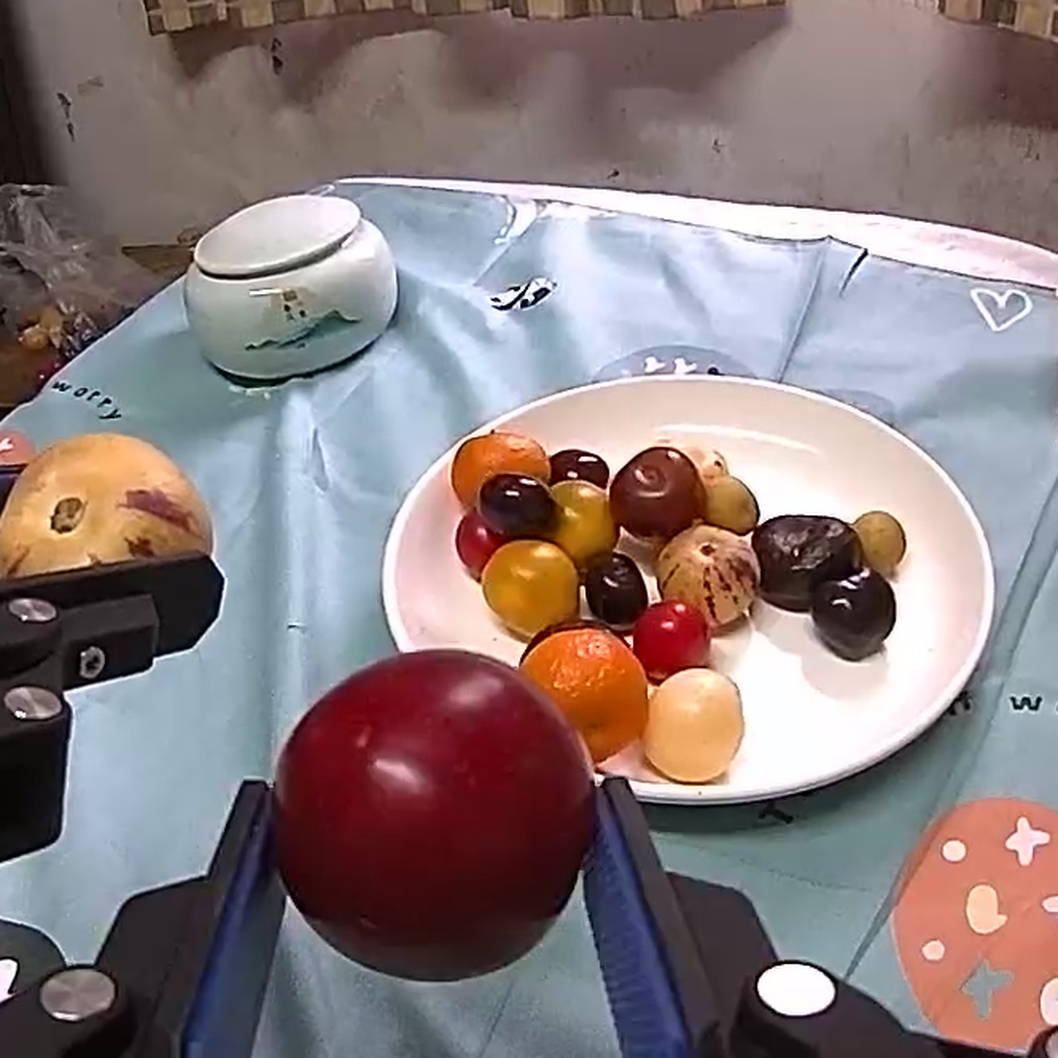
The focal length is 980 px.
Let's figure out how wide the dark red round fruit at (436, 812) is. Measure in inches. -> 1.4 inches
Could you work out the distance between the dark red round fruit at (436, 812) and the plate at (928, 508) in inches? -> 14.7 inches
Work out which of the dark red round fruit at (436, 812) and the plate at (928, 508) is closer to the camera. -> the dark red round fruit
